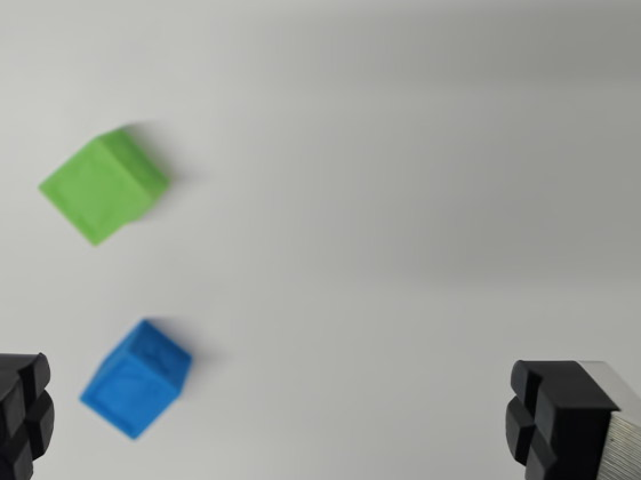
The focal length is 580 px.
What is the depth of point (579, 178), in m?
0.433
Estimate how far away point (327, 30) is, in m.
0.406
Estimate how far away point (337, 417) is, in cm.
48.9
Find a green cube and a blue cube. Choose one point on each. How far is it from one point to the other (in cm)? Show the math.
Green cube: pixel (109, 183), depth ~ 38.5 cm
Blue cube: pixel (137, 383), depth ~ 42.3 cm
Offset in the image plane ~ 14.4 cm
Depth offset = 42.3 - 38.5 = 3.8 cm
Straight-line distance = sqrt(offset in the image plane**2 + depth offset**2) = sqrt(14.4**2 + 3.8**2) = 14.9 cm
